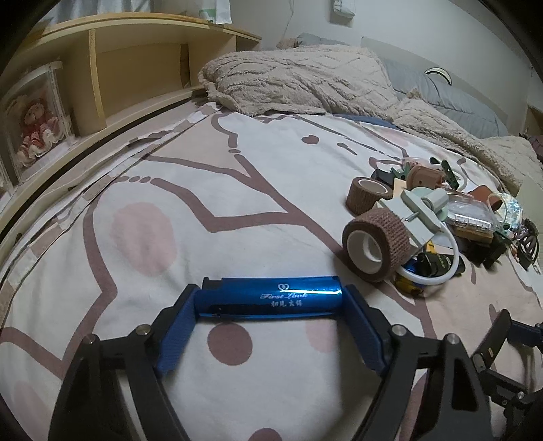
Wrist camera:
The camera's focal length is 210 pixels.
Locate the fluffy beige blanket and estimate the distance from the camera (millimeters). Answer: [299, 78], 385 millimeters
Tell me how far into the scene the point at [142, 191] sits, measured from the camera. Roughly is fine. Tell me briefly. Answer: The point at [142, 191] sits about 153 millimeters away.
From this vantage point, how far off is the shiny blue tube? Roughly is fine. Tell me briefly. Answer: It's roughly 102 millimeters from the lens.
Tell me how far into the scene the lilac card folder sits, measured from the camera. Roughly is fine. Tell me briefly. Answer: I can't tell, because I don't see any lilac card folder.
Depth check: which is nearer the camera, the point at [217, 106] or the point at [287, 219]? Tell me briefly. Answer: The point at [287, 219] is in front.
